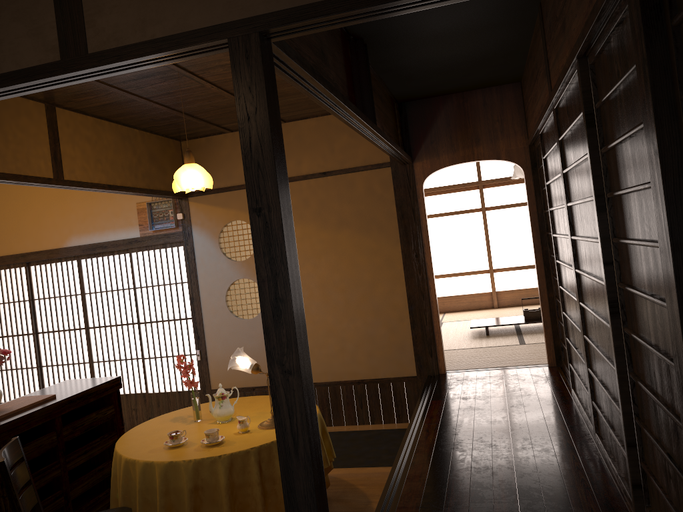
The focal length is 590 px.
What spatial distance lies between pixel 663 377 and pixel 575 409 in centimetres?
220

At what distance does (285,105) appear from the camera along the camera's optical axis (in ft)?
17.1

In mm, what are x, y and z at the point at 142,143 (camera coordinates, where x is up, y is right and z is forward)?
(876, -1831, 5438)

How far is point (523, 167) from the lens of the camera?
5.34 metres

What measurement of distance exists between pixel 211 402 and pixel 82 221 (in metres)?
3.45

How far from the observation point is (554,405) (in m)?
4.23

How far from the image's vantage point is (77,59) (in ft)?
6.40

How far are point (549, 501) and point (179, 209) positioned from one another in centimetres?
457

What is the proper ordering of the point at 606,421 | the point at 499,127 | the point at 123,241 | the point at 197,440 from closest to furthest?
the point at 606,421 → the point at 197,440 → the point at 499,127 → the point at 123,241

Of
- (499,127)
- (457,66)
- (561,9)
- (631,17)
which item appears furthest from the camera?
(499,127)

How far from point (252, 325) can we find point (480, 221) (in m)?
8.76

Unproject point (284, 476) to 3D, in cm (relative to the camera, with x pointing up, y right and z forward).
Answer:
(-73, -17, 181)

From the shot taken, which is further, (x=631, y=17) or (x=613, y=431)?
(x=613, y=431)

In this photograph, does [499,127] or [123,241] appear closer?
[499,127]

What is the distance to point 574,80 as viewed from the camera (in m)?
2.77

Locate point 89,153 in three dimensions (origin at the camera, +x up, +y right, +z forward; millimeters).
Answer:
(675, -1994, 4682)

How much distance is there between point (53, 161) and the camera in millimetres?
4262

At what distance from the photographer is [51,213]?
21.4 feet

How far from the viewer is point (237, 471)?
10.8 feet

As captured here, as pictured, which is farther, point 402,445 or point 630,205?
point 402,445

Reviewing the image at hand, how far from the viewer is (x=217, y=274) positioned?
608cm

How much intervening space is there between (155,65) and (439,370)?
4.30m

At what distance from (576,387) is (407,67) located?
2.65 meters
